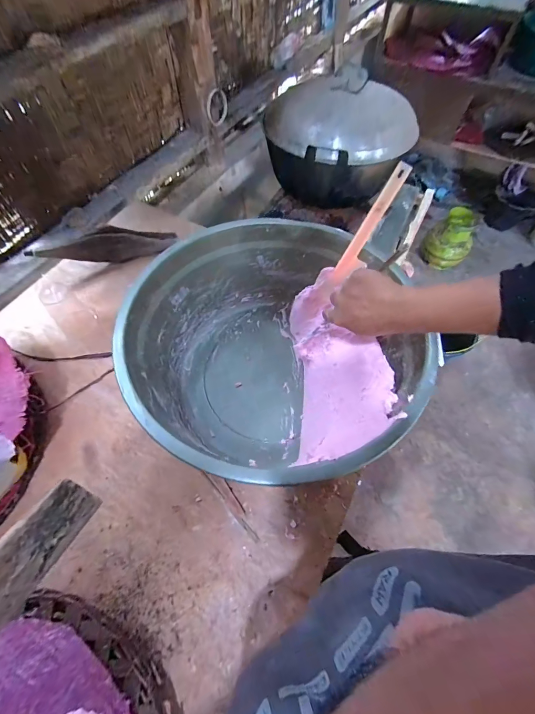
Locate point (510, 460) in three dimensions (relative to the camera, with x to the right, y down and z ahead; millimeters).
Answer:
(996, 425, 1272)

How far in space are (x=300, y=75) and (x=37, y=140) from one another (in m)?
1.167

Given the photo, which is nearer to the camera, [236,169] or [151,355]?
[151,355]

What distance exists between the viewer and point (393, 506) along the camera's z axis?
1207 millimetres

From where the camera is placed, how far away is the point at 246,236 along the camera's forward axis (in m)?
0.526

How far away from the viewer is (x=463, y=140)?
155.3 centimetres

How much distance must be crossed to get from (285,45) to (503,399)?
1675 mm

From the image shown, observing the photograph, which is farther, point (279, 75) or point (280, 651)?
point (279, 75)

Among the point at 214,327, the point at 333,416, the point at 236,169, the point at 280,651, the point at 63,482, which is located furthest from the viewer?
the point at 236,169

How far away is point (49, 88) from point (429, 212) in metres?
1.899

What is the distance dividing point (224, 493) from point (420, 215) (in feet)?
3.792

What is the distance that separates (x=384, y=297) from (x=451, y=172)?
2171mm

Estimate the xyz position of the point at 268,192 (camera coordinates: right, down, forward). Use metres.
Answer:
(0.005, -0.655, 1.234)

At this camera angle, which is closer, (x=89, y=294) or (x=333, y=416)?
(x=333, y=416)

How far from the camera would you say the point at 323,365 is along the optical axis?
503 mm

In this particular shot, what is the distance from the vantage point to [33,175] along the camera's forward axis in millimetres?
672

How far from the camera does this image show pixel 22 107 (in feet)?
1.974

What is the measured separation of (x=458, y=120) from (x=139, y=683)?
6.824 ft

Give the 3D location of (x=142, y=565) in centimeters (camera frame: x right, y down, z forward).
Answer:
(-16.5, 27.6, 41.1)

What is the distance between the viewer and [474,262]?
1714 mm

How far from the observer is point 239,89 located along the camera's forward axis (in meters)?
1.046

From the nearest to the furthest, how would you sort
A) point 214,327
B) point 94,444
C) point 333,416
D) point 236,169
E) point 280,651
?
point 280,651
point 333,416
point 94,444
point 214,327
point 236,169

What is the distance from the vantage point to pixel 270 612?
0.388 meters
